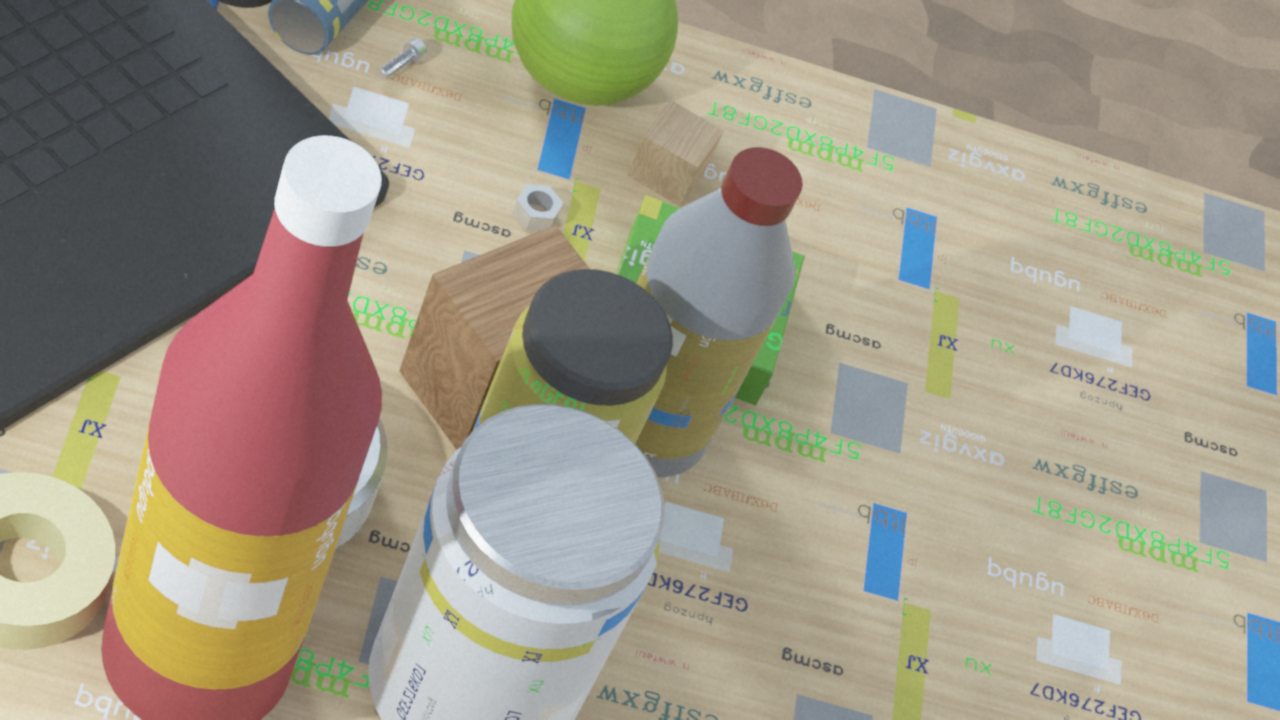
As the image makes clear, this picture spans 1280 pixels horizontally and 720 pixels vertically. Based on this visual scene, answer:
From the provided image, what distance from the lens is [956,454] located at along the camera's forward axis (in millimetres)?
1184

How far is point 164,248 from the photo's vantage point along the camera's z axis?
43.84 inches

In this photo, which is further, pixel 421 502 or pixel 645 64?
pixel 645 64

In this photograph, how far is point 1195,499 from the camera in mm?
1208

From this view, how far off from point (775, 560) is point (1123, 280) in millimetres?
274

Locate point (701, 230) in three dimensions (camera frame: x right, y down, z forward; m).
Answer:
(0.025, -0.052, 1.027)

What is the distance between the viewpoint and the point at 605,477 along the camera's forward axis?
36.83 inches

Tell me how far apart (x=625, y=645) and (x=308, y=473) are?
0.840ft

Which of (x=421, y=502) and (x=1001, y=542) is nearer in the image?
(x=421, y=502)

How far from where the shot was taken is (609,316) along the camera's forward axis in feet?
3.293

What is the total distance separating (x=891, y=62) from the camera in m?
2.267

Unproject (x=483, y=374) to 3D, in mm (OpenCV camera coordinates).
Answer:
(-65, 6, 1066)

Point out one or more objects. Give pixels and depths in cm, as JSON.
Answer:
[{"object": "nut", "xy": [540, 199], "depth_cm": 120.0}, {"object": "bottle", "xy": [250, 462], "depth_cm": 84.7}]

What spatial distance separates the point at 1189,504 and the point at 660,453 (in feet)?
0.879

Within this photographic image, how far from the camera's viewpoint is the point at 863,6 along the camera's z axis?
2300 millimetres

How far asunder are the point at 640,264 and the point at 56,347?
26.5cm

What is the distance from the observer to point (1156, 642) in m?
1.152

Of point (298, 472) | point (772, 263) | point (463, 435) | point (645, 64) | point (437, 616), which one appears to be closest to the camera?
point (298, 472)
